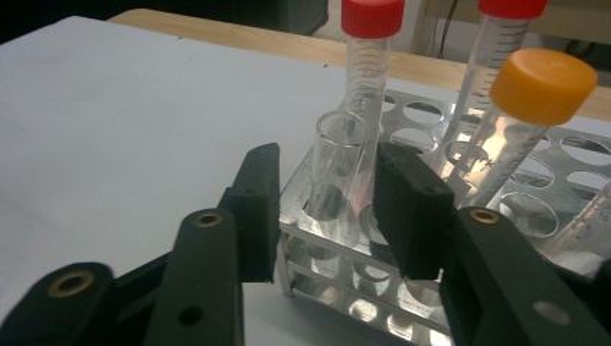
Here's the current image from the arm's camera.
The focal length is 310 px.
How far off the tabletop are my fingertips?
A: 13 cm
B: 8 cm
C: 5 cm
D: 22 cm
B
